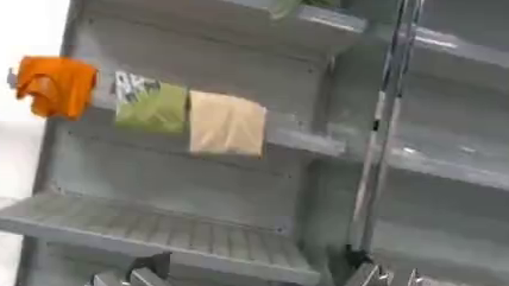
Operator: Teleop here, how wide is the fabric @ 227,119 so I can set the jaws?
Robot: 19.0 cm
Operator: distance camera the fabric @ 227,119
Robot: 101.8 cm
